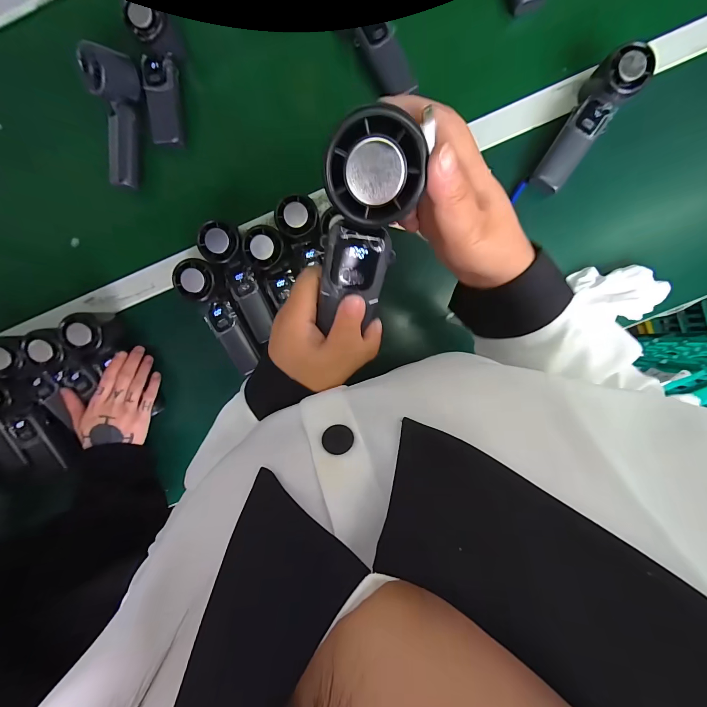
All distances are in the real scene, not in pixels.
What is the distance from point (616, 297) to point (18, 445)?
853mm

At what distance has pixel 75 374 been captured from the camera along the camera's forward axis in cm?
43.5

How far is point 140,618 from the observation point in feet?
0.47

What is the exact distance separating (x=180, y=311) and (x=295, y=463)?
402 millimetres

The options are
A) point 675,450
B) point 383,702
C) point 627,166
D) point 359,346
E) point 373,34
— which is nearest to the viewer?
point 383,702

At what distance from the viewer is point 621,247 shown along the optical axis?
1.739 feet

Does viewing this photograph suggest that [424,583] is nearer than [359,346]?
Yes

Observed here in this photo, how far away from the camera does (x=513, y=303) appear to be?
230 millimetres

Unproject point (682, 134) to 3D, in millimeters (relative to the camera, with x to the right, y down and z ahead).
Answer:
(473, -314, 452)

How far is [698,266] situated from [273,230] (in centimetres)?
60.9

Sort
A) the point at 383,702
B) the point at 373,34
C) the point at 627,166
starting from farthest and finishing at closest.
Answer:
the point at 627,166 → the point at 373,34 → the point at 383,702

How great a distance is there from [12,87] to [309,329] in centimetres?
79.2

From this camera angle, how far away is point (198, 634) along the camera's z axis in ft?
0.47

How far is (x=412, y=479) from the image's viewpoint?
15.3cm

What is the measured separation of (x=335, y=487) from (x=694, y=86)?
711 mm

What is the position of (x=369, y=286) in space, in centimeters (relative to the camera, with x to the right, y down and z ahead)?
(1.1, -4.6, 21.3)

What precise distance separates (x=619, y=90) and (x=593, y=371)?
38.1 cm

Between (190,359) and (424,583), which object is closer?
(424,583)

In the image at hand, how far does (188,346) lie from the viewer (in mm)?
501

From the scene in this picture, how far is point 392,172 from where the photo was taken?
0.527 feet

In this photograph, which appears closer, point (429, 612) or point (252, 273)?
point (429, 612)

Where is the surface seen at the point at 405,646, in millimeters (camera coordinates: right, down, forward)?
(20, 114, 122)

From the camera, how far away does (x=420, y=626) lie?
12.6cm
